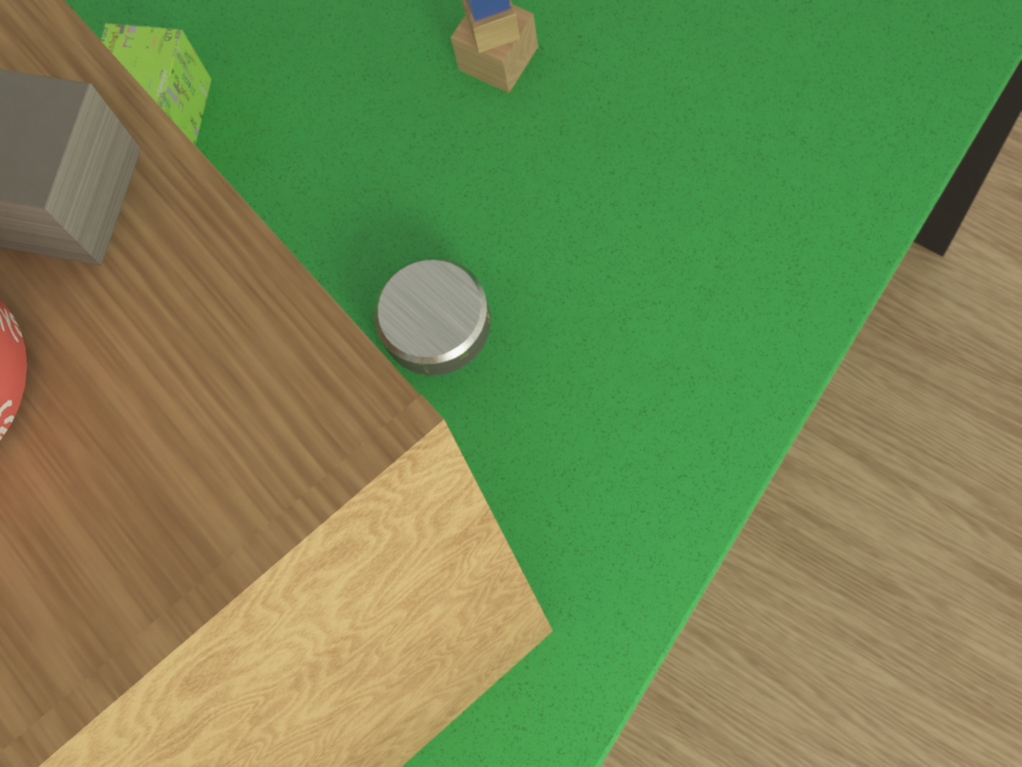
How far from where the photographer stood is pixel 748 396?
0.966 metres

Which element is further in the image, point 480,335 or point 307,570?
point 480,335

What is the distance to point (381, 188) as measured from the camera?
3.440ft

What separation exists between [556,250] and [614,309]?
0.218 ft

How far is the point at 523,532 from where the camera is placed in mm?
952

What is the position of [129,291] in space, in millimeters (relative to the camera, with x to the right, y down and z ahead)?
(-132, -32, 455)

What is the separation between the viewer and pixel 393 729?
0.780 meters

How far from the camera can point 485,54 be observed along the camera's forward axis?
1.024 m

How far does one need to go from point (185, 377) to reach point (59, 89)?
0.102m

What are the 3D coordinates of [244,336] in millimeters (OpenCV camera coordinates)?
(-90, -16, 446)

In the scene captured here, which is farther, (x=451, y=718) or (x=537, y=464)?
(x=537, y=464)

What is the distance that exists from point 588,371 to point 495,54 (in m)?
0.259

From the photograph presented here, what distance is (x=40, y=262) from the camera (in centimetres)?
46.2

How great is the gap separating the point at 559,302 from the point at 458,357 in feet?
0.306

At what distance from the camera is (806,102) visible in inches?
40.76

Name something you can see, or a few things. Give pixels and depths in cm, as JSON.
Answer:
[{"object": "can", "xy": [433, 316], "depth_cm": 97.2}]

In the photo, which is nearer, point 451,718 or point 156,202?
point 156,202

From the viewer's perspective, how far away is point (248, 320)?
1.468 ft
